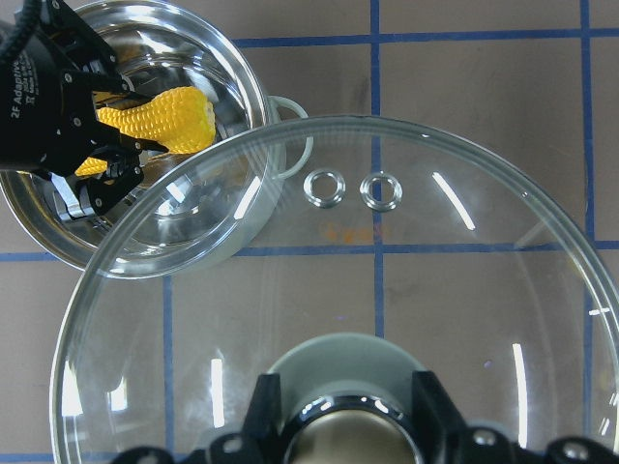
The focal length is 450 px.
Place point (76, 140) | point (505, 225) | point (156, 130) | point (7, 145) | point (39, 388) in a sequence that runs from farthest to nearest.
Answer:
point (39, 388)
point (505, 225)
point (156, 130)
point (76, 140)
point (7, 145)

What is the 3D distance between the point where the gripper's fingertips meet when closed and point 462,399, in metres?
0.403

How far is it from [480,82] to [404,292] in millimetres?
249

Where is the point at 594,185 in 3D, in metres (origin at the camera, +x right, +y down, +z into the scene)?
(0.311, -0.049, 0.496)

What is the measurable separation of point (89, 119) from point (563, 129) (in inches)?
18.59

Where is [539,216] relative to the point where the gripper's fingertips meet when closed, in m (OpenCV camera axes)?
(0.086, -0.066, 0.034)

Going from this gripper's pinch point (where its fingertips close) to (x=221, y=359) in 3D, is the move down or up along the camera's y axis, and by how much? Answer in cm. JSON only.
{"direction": "down", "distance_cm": 6.8}

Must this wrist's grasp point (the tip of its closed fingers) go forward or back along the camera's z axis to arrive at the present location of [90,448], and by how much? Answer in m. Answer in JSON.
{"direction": "forward", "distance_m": 0.032}

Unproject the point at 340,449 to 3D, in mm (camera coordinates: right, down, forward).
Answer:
(7, 62, 125)

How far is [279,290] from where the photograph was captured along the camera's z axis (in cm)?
48.8

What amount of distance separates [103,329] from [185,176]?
78 millimetres

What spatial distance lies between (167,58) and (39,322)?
339 millimetres

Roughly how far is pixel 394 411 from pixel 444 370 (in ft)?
1.337

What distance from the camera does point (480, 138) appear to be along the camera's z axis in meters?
0.499

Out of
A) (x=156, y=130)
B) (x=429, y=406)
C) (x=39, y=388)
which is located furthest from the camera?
(x=39, y=388)

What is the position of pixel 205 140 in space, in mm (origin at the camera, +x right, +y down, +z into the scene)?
(-96, -77, 389)

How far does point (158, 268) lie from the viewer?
1.101 feet

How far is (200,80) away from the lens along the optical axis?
45.3 centimetres

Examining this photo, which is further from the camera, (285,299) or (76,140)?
(285,299)

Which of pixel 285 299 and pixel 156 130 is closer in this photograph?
pixel 156 130

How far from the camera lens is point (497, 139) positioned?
1.636ft

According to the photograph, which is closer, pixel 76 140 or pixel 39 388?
pixel 76 140

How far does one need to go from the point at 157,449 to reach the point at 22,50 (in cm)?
21.7

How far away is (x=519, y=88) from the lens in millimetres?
496

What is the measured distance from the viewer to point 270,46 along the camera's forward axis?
1.654 feet

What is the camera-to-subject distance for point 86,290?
0.191 m

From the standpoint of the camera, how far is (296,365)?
152 millimetres
